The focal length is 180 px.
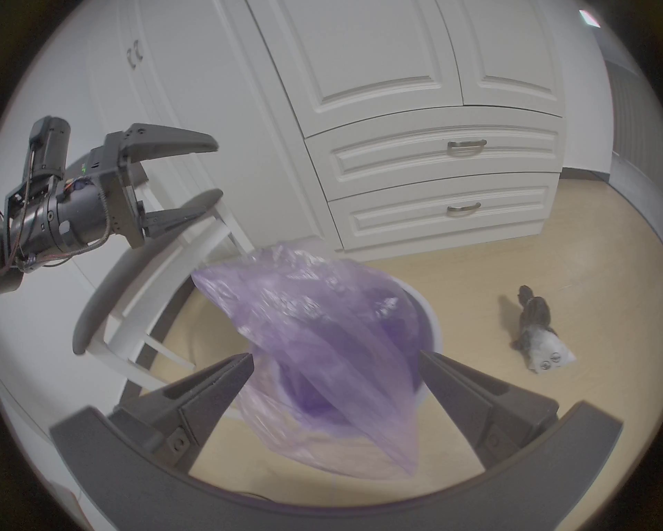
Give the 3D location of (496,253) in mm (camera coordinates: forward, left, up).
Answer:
(480, -567, 45)

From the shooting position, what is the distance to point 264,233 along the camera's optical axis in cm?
61.1

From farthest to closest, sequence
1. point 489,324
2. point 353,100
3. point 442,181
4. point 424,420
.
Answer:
point 442,181, point 489,324, point 353,100, point 424,420

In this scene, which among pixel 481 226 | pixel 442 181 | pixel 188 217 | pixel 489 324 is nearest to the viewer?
pixel 188 217

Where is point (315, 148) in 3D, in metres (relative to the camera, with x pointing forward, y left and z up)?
(0.399, 0.040, 0.294)

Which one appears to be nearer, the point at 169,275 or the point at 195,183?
the point at 169,275

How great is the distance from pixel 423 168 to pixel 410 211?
5.08 inches

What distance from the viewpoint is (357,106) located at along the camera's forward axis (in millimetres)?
319

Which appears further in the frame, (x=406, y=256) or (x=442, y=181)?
(x=406, y=256)

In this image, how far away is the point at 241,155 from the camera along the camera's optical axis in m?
0.420

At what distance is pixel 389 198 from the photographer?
1.545ft

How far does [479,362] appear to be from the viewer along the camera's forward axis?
302mm

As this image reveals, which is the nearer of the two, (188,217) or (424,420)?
(188,217)

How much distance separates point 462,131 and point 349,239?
17.61 inches

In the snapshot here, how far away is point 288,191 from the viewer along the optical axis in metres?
0.493

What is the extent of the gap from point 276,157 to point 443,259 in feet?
1.983

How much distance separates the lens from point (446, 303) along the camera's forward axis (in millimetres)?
438

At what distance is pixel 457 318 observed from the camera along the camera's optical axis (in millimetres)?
397

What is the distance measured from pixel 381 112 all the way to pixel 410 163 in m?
0.144

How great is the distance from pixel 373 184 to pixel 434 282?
34.0cm

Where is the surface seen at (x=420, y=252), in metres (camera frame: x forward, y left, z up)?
(0.597, -0.318, 0.050)

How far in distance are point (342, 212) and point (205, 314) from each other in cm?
78.4

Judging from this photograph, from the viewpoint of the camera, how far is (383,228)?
545 millimetres
